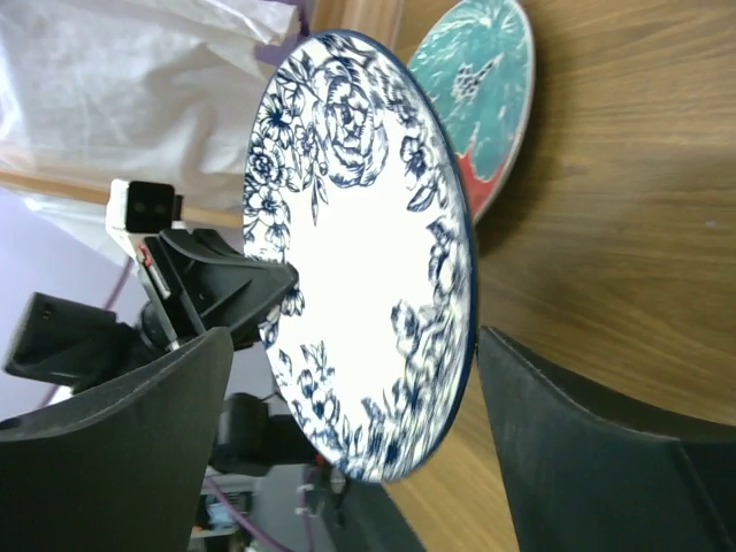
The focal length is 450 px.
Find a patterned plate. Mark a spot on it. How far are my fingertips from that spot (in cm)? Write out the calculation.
Where the fingertips would meet: pixel (352, 338), depth ≈ 14.9 cm
Patterned plate: pixel (353, 200), depth ≈ 22.6 cm
Forward = object depth − fingertip depth = 22.6 − 14.9 = 7.7 cm
Right of the fingertips ≈ -0.3 cm
Down from the fingertips ≈ -5.9 cm
Straight-line distance = √(forward² + right² + down²) = √(7.7² + (-0.3)² + (-5.9)²) = 9.7 cm
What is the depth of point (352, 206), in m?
0.228
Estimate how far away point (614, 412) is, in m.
0.077
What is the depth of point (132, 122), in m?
0.486
